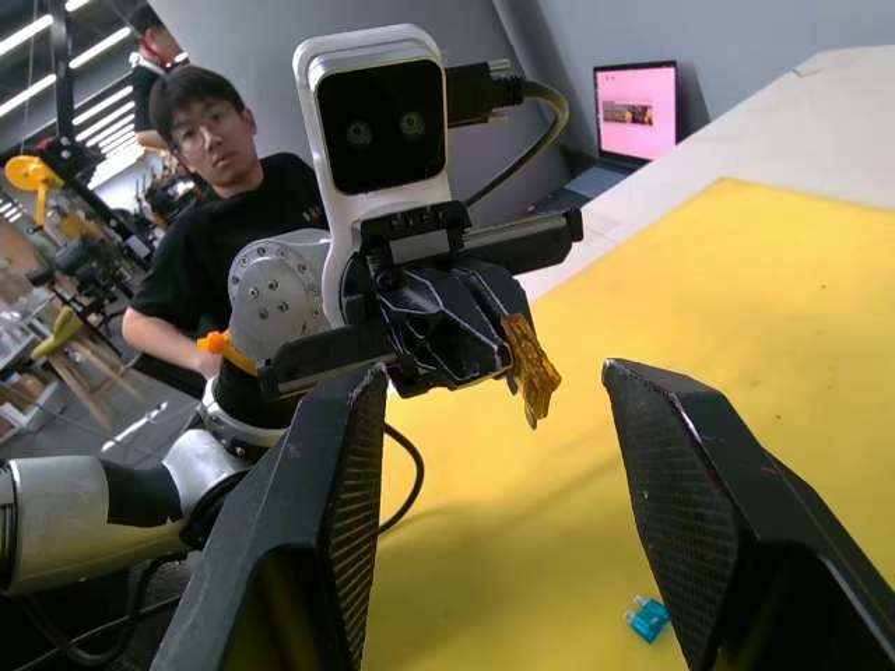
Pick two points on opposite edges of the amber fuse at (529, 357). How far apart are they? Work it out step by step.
Real span ≈ 2.1 cm
Edges: (515, 314), (547, 409)
Span in the image = √((547 - 515)² + (409 - 314)²) = 100 px
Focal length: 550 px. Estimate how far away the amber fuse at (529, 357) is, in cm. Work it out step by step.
Distance = focal length × real span / span in the image = 550 × 2.1 / 100 = 11.6 cm
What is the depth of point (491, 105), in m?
0.189
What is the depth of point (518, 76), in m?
0.188
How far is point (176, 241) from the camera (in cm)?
98.3
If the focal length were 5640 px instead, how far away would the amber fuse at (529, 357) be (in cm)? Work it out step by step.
Distance = focal length × real span / span in the image = 5640 × 2.1 / 100 = 118.4 cm
